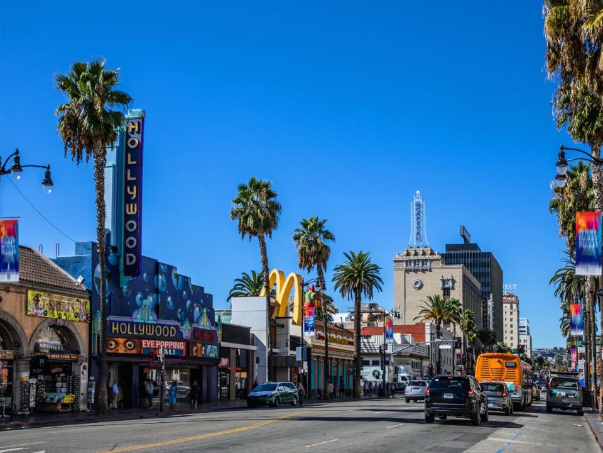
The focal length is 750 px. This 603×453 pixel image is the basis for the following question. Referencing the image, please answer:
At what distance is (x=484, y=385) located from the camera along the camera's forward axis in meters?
34.7

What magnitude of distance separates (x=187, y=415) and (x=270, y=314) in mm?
27091

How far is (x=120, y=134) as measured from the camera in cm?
4503

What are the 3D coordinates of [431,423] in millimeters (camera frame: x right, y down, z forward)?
(4844, 7318, 27766)

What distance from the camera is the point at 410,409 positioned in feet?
129

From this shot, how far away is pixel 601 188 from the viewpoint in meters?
37.6

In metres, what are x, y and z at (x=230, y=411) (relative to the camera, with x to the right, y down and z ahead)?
(-3.77, 9.87, 39.84)

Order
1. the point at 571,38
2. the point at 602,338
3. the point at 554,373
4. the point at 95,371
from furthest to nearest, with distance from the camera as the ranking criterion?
the point at 554,373 > the point at 95,371 > the point at 602,338 > the point at 571,38

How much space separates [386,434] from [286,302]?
4396 centimetres

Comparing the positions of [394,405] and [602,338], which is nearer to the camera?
[602,338]

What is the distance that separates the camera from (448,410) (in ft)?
88.4

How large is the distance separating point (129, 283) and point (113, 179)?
6.31m

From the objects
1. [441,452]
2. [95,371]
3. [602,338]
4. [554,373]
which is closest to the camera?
[441,452]

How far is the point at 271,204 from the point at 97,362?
76.2 ft

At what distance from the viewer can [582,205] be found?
48.6 meters

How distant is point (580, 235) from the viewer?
86.4 feet

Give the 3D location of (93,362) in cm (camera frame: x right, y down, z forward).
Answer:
(-1156, 751, 4147)

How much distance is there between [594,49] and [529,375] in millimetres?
34528

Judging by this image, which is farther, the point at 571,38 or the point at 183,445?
the point at 571,38

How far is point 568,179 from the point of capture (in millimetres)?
48750

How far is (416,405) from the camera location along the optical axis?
151ft

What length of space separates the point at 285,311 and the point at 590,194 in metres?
28.9
